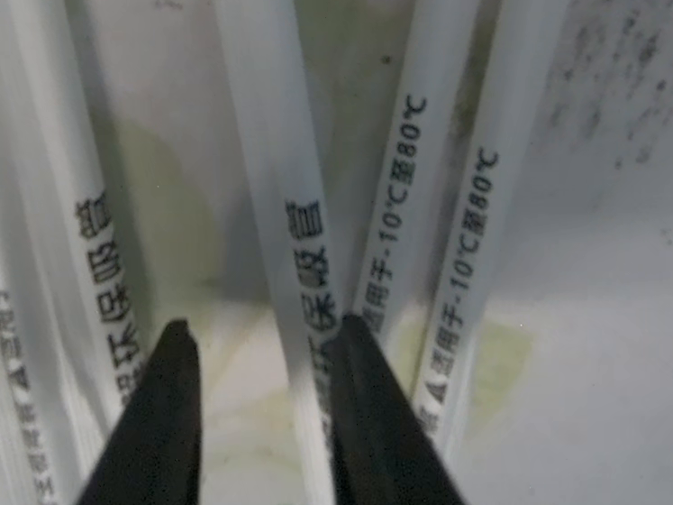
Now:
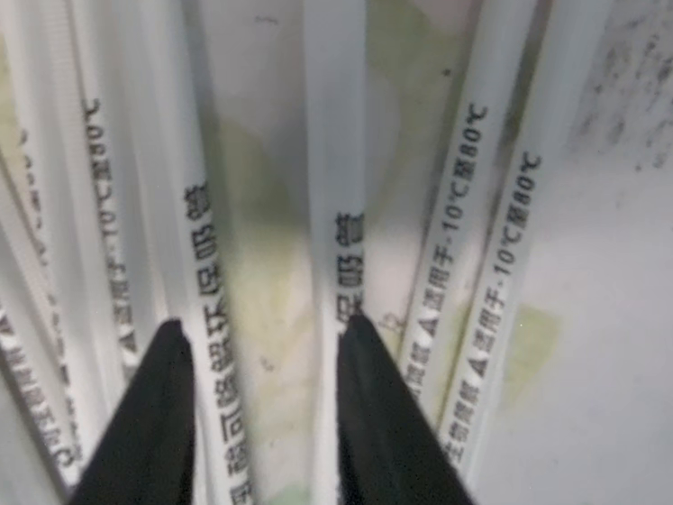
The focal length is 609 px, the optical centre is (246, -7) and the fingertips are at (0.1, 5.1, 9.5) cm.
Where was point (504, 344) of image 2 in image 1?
[466, 365]
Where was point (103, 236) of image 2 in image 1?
out of view
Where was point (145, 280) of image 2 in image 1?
[34, 308]
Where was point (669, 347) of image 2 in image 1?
[660, 364]
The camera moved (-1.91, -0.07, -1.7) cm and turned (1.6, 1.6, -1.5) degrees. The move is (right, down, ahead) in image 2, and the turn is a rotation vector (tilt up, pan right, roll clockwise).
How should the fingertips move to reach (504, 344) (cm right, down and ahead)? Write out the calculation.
In image 1: (466, 365)
Lens distortion: small
Corrected for the turn = (466, 365) rotated by (-1.6, -1.6, 1.5) degrees = (441, 391)
Parallax in x = 441 - 504 = -63 px
Pixels from centre = 441 - 246 = 195 px
Depth = (focal length * move right - pixels from centre * move ahead) / parallax = (609 * (-1.91) - 195 * (-1.7)) / (-63) = (-1163.19 - (-331.5)) / (-63) = -831.69 / (-63) = 13.2 cm
Right of the camera ≈ 5.5 cm
Down from the camera ≈ 7.1 cm
Offset = (right, down, depth) - fingertips = (5.5, 7.1, 13.2) - (0.1, 5.1, 9.5) = (5.4, 2.0, 3.7) cm
Between the fingers? no
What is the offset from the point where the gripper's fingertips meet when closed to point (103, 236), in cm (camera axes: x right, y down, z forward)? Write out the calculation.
In image 1: out of view, so can't triangulate
Estimated depth ≈ 11.0 cm
Right of the camera ≈ -2.6 cm
Down from the camera ≈ 4.1 cm
Offset = (right, down, depth) - fingertips = (-2.6, 4.1, 11.0) - (0.1, 5.1, 9.5) = (-2.7, -1.0, 1.5) cm
Between the fingers? no
